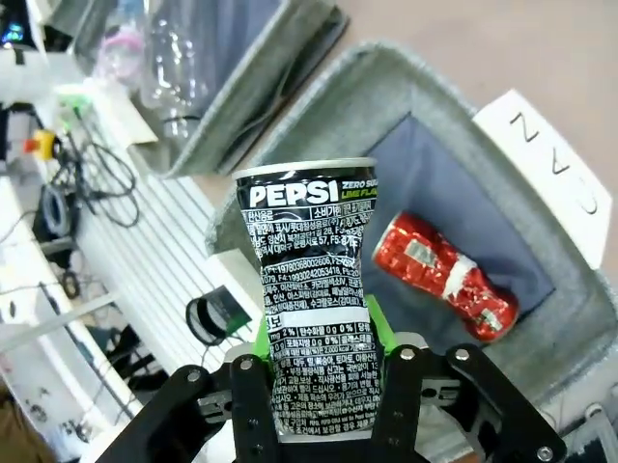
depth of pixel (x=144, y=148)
That's 12.7 inches.

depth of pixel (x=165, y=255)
That's 25.5 inches.

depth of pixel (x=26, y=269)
That's 28.6 inches.

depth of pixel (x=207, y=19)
That's 13.4 inches.

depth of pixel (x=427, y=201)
That's 11.9 inches.

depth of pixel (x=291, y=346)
That's 5.0 inches.

